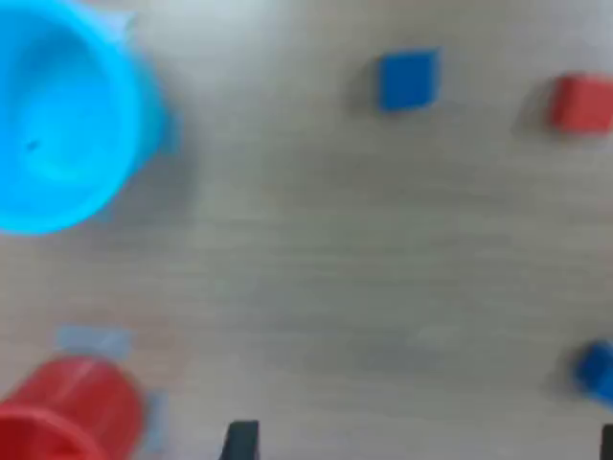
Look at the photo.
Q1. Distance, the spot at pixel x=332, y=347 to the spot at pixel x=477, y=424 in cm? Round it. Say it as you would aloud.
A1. Ten centimetres

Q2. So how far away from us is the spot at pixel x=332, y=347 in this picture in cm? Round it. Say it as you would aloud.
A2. Thirty-five centimetres

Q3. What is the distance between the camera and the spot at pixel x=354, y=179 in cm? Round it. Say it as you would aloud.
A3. Thirty-three centimetres

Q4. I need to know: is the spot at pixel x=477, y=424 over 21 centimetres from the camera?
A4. Yes

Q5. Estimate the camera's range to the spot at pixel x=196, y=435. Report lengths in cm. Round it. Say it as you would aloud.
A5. Thirty-seven centimetres

